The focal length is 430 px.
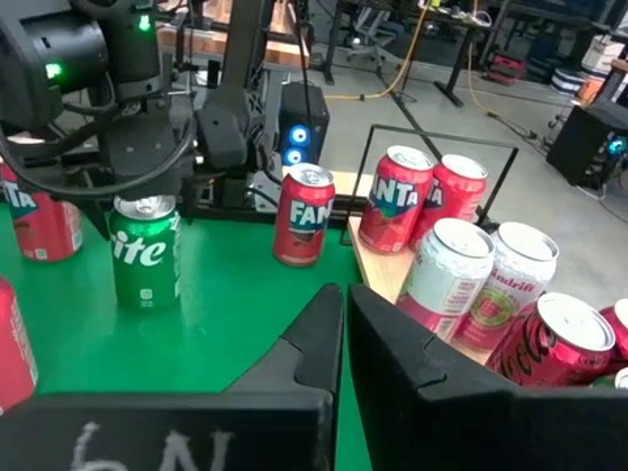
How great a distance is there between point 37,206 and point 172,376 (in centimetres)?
22.2

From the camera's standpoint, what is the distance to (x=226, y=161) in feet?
1.243

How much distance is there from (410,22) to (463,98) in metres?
1.015

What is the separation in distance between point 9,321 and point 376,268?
359mm

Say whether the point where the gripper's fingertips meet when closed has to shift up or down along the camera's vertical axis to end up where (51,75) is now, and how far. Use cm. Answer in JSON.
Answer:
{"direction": "up", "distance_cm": 11.0}

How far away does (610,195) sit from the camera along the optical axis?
313.8 cm

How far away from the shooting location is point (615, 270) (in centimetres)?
230.1

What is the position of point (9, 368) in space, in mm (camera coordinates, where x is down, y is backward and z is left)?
(99, -311, 226)

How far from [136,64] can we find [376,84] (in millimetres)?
4192

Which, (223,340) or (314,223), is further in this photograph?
(314,223)

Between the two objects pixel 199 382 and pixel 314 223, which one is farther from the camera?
pixel 314 223

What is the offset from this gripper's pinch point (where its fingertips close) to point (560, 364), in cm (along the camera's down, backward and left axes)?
(7.1, -18.1, -15.9)

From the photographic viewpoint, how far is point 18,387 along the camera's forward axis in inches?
12.92

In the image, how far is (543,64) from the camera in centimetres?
504.3

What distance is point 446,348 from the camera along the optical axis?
7.1cm

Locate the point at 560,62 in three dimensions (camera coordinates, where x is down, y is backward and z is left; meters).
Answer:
(-2.052, -4.976, -2.918)

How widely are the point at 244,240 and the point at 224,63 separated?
22.3 centimetres

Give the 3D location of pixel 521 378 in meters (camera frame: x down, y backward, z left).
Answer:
(0.106, -0.315, -0.154)

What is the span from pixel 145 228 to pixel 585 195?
3.398m

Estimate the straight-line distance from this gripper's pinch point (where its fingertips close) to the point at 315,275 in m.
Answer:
0.437

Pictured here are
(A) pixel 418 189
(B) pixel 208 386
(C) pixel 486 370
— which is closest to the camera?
(C) pixel 486 370

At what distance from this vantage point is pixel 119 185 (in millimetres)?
292

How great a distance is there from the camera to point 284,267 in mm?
545

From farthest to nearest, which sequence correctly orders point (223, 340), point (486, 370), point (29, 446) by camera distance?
1. point (223, 340)
2. point (486, 370)
3. point (29, 446)

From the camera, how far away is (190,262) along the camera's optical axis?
0.519 meters

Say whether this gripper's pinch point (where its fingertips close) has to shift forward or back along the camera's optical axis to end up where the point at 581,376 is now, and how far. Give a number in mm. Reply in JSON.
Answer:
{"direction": "forward", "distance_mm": 182}

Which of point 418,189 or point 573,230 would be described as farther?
point 573,230
